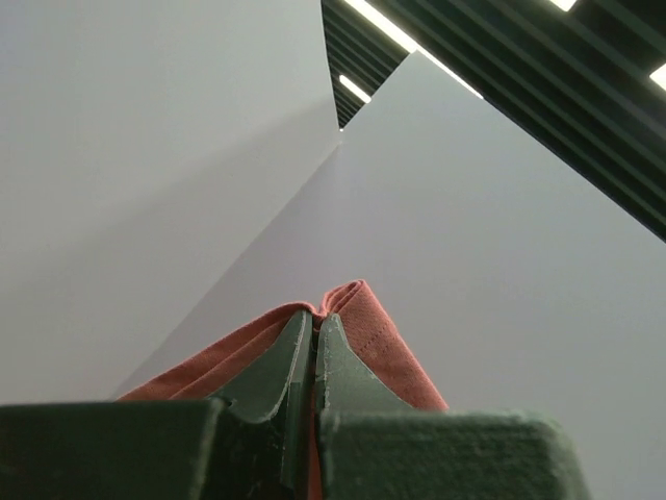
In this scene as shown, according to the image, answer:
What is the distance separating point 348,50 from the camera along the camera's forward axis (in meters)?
3.427

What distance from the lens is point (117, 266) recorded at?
52.5 centimetres

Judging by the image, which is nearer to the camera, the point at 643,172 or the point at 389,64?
the point at 643,172

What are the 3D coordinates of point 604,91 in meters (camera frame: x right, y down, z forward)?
(1.645, -1.008, 2.495)

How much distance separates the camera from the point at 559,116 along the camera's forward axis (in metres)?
2.813

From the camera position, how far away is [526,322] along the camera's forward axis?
81.4 centimetres

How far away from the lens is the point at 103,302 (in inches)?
21.76

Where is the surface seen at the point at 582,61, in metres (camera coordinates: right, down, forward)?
(1.508, -1.189, 2.493)

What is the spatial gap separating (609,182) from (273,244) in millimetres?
2852

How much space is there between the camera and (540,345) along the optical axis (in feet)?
2.652

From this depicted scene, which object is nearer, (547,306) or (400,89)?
(547,306)

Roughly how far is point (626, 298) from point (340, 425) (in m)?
0.975

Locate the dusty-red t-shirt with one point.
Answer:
[364,333]

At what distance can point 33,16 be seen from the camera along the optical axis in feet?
0.904

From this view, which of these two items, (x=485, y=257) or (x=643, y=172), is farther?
(x=643, y=172)

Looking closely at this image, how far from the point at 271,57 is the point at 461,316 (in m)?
0.588

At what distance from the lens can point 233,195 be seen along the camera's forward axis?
26.42 inches

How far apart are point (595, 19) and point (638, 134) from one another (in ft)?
2.469
